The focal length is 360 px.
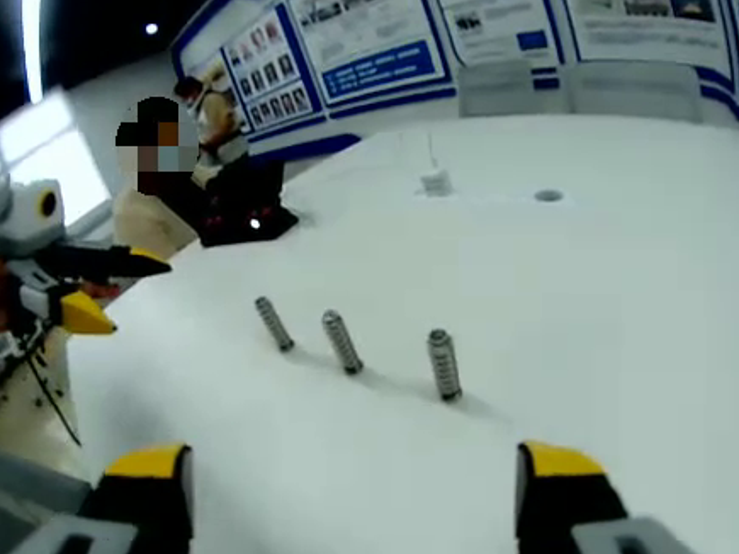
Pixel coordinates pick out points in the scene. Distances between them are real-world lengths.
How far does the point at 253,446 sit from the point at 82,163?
4.507 m

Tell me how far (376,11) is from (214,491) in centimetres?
260.4

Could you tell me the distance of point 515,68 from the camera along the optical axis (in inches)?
61.74

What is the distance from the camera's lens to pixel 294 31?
236.9cm

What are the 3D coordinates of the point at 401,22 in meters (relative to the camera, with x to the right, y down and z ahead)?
(0.227, -1.661, 1.901)

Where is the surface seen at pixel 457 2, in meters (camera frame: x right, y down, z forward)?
(0.541, -1.626, 1.610)

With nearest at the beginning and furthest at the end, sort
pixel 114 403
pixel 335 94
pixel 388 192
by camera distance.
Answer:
1. pixel 114 403
2. pixel 388 192
3. pixel 335 94

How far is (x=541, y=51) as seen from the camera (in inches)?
60.48

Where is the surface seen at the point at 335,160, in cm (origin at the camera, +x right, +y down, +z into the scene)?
(-9.4, -32.9, 96.8)

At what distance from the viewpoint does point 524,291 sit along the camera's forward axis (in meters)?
0.294

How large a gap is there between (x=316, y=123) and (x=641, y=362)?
10.221ft

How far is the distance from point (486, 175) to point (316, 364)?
1.390ft

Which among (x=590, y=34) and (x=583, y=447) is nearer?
(x=583, y=447)

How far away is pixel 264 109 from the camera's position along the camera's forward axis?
314.5 centimetres

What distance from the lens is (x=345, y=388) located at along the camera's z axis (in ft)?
0.868

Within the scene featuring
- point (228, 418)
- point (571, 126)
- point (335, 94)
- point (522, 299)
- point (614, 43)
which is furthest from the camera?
point (335, 94)

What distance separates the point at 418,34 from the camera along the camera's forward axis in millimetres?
1903

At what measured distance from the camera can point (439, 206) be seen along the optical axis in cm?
50.0

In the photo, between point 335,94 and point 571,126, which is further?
point 335,94

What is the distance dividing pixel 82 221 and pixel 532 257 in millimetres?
4526

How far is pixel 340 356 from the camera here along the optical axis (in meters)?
0.266

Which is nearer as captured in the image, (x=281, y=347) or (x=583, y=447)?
(x=583, y=447)

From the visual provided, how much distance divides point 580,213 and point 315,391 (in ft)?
1.172
